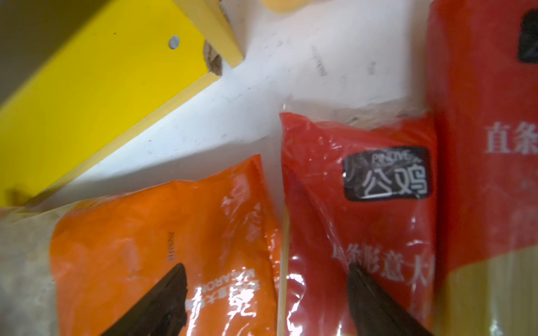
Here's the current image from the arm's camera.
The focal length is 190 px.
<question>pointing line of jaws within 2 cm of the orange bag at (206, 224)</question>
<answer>no</answer>
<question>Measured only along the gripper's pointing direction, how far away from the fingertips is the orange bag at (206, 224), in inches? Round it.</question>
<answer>approx. 1 in</answer>
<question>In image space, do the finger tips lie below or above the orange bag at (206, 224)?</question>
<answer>below</answer>
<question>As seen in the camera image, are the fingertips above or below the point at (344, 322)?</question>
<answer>above</answer>
